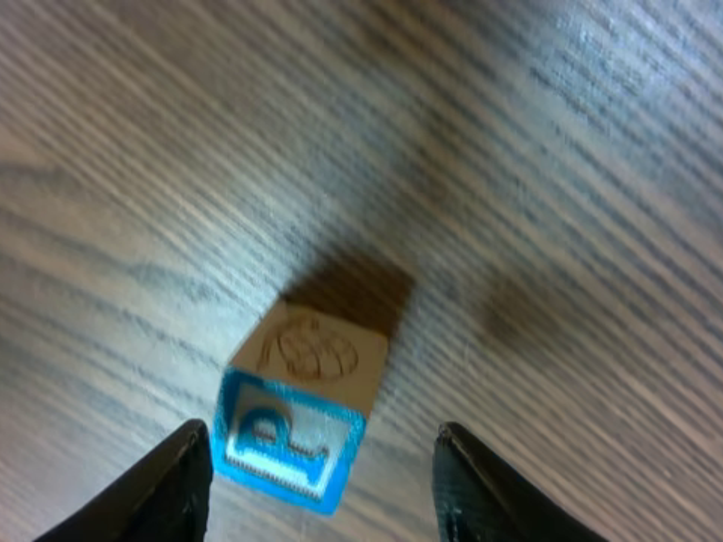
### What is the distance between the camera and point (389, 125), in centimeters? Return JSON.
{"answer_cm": 10.0}

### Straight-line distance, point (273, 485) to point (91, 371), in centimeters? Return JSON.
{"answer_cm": 8.0}

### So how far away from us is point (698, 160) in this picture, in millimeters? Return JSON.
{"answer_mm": 93}

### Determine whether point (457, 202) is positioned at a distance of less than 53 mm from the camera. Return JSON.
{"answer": false}

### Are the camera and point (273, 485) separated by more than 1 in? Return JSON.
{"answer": true}

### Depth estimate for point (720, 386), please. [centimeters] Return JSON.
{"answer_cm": 10.9}

